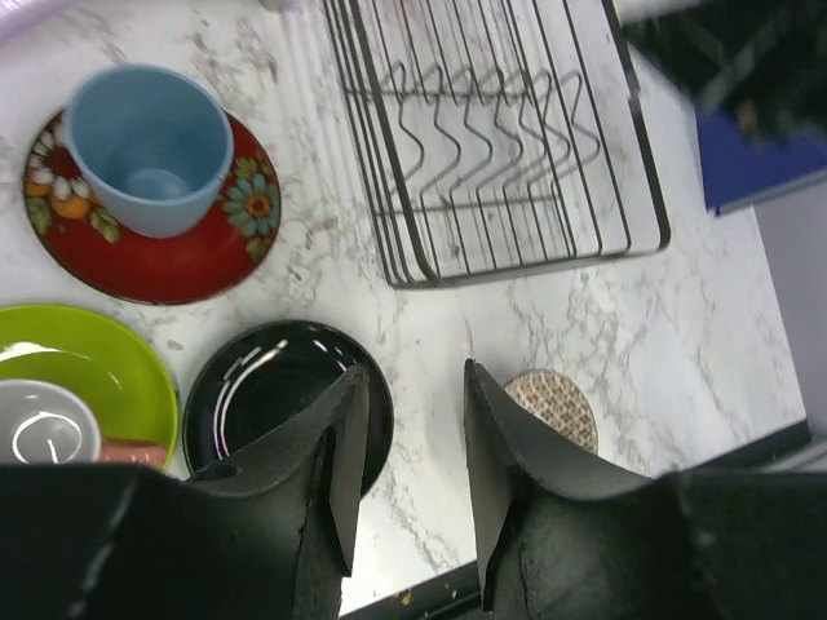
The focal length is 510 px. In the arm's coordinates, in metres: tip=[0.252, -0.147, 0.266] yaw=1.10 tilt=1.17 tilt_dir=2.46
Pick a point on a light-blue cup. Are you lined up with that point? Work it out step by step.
Light-blue cup: at (147, 134)
Where the gripper would land if lowered straight down: (265, 410)
Error right in the picture ≈ -0.094 m
Error up in the picture ≈ 0.169 m
Picture right, in the arm's axes = (cos(yaw), sin(yaw)) = (cos(1.10), sin(1.10)) = (0.454, 0.891)
Picture up, in the arm's axes = (-sin(yaw), cos(yaw)) = (-0.891, 0.454)
Move = error right * picture right + error up * picture up = -0.094 * (0.454, 0.891) + 0.169 * (-0.891, 0.454) = (-0.193, -0.007) m
Goal = tip + move = (0.252, -0.147) + (-0.193, -0.007) = (0.059, -0.154) m
Distance to move = sqrt((-0.193)^2 + (-0.007)^2) = 0.193 m
Lined up (within 0.02 m)? 0.193 >= 0.02, so no
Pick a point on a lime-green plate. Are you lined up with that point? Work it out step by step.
Lime-green plate: at (79, 349)
Where the gripper would land if lowered straight down: (265, 410)
Error right in the picture ≈ -0.121 m
Error up in the picture ≈ 0.036 m
Picture right, in the arm's axes = (cos(yaw), sin(yaw)) = (cos(1.10), sin(1.10)) = (0.454, 0.891)
Picture up, in the arm's axes = (-sin(yaw), cos(yaw)) = (-0.891, 0.454)
Move = error right * picture right + error up * picture up = -0.121 * (0.454, 0.891) + 0.036 * (-0.891, 0.454) = (-0.087, -0.091) m
Goal = tip + move = (0.252, -0.147) + (-0.087, -0.091) = (0.165, -0.238) m
Distance to move = sqrt((-0.087)^2 + (-0.091)^2) = 0.126 m
Lined up (within 0.02 m)? 0.126 >= 0.02, so no
